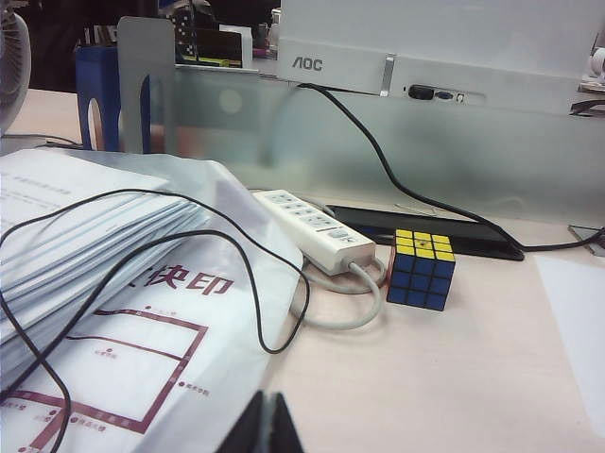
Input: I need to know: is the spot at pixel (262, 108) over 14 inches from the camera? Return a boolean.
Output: true
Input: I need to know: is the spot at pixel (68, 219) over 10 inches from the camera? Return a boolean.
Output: true
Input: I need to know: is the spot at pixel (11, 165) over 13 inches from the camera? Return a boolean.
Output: true
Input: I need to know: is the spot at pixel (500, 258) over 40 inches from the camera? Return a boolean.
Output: false
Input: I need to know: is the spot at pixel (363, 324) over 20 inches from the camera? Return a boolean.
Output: false
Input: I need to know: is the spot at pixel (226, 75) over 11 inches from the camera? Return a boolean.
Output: true
